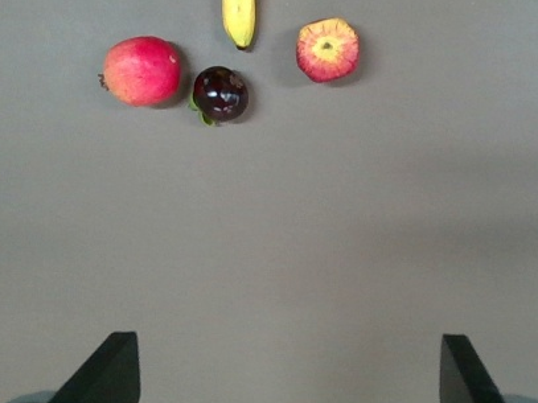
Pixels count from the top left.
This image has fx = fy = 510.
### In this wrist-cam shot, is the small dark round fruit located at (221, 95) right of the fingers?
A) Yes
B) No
B)

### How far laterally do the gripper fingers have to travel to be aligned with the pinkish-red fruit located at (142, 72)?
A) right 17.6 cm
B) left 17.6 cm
B)

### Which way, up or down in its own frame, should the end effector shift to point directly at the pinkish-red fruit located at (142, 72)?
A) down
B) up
B)

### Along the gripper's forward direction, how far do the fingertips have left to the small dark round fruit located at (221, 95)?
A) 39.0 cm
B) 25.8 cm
A)

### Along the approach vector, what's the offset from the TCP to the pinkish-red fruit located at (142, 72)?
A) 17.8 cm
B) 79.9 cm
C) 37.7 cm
C)

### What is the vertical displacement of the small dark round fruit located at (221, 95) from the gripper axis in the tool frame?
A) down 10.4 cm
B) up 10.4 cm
B)

